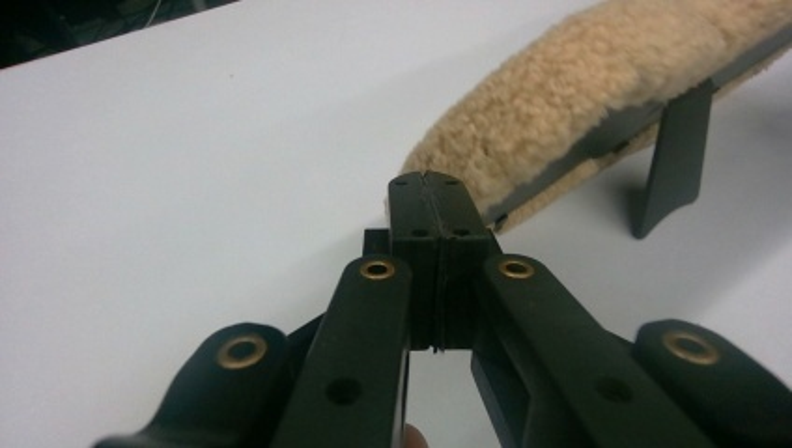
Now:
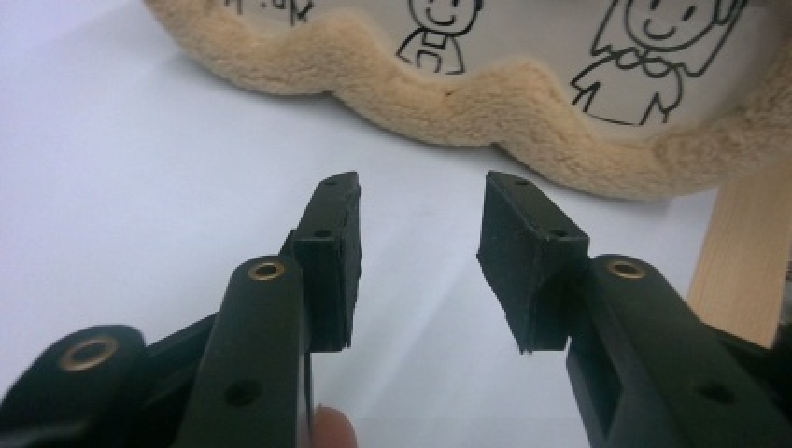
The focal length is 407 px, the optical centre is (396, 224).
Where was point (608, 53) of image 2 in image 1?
out of view
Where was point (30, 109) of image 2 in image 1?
[341, 136]
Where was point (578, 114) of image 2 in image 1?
out of view
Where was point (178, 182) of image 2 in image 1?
hidden
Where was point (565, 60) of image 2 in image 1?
out of view
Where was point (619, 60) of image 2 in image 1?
out of view
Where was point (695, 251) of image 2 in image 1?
out of view
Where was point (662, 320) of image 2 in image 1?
on the gripper
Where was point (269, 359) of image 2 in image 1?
on the gripper
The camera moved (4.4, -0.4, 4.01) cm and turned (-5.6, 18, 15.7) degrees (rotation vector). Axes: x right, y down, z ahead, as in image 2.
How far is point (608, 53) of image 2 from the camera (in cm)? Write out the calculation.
Same point in image 1: out of view, so can't triangulate
Depth by eye ≈ 16.3 cm
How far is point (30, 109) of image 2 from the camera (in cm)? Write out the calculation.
Same point in image 1: (341, 136)
Lens distortion: small
Corrected for the turn = (341, 136) rotated by (5.6, -18, -15.7) degrees = (166, 121)
Shift in x = 166 − 30 = 136 px
Pixels from centre = 166 − 396 = -230 px
Depth = (focal length × move right − pixels from centre × move ahead) ÷ shift = (407 × 4.4 − (-230) × 4.01) ÷ 136 = (1790.8 − (-922.3)) ÷ 136 = 2713.1 ÷ 136 = 19.9 cm
